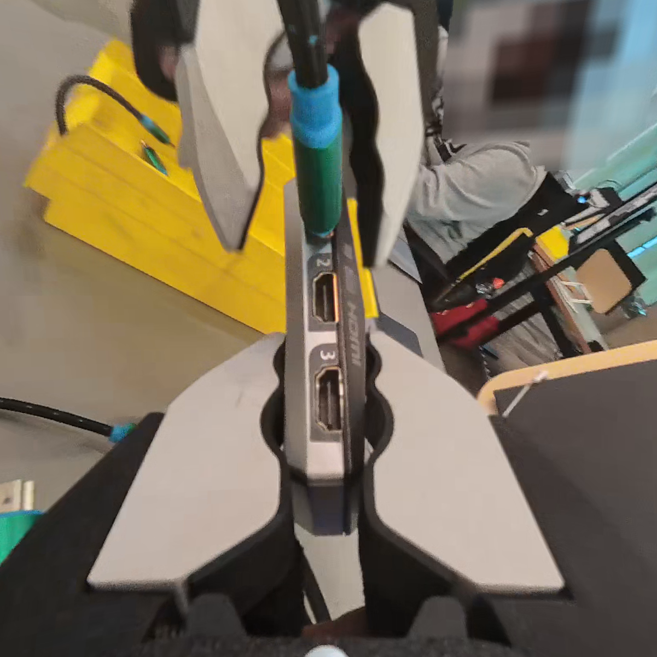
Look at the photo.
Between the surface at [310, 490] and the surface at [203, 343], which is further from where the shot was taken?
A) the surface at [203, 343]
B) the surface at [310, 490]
A)
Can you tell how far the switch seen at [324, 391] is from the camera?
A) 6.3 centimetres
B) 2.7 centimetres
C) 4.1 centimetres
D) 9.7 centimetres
D)
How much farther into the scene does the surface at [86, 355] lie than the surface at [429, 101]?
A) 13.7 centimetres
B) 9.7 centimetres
A)
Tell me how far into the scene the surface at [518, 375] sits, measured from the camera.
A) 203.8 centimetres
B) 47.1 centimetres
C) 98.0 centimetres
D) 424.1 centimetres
B)
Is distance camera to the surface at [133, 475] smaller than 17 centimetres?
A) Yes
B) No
A)
